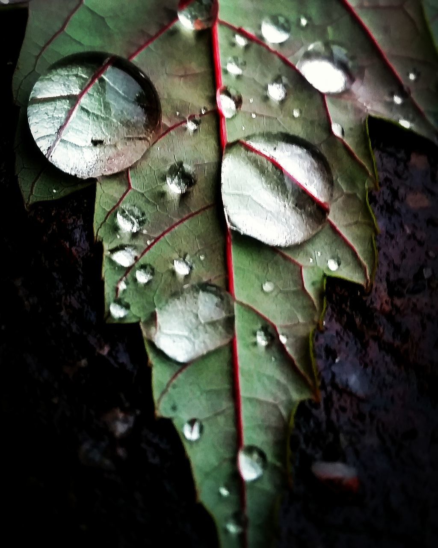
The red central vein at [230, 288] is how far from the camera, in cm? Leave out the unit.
3.4
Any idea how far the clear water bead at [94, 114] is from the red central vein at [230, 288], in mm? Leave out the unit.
12
